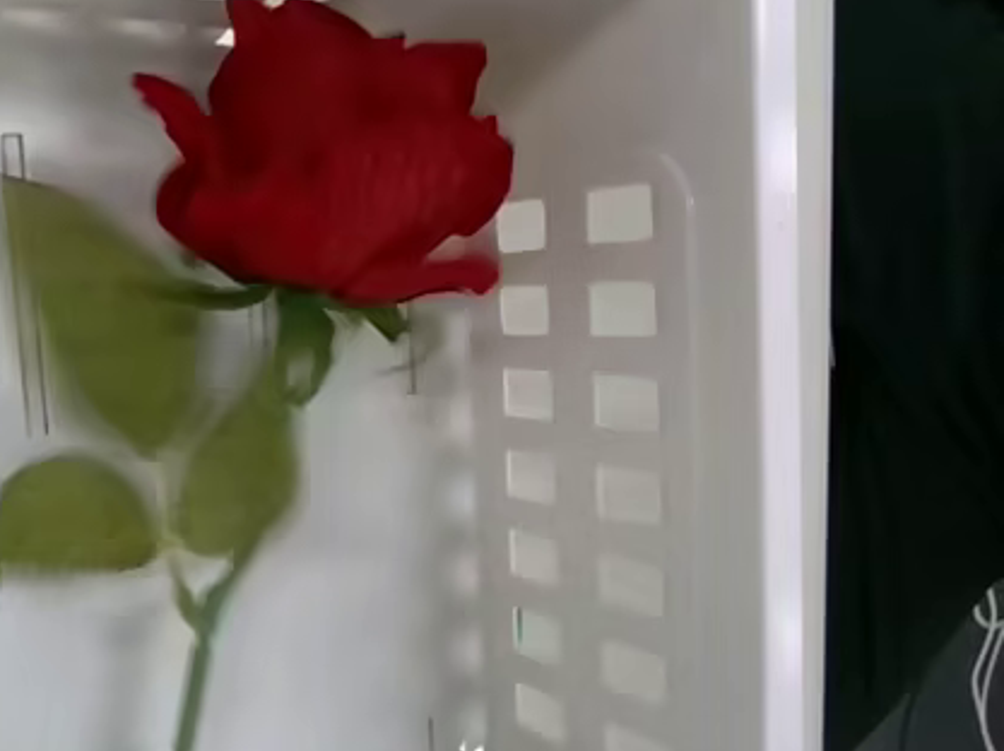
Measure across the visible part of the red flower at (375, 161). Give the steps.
Physical size ≈ 8.0 cm
Edges: (162, 117), (506, 188)
Size in the image = √((506 - 162)² + (188 - 117)²) = 351 px
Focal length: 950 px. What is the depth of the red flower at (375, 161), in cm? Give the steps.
Distance = focal length × physical size / size in the image = 950 × 8.0 / 351 = 21.7 cm
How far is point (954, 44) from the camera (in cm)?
74.1
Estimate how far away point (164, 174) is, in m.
0.239
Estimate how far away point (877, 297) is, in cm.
74.2
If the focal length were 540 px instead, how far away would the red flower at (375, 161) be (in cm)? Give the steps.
Distance = focal length × physical size / size in the image = 540 × 8.0 / 351 = 12.3 cm
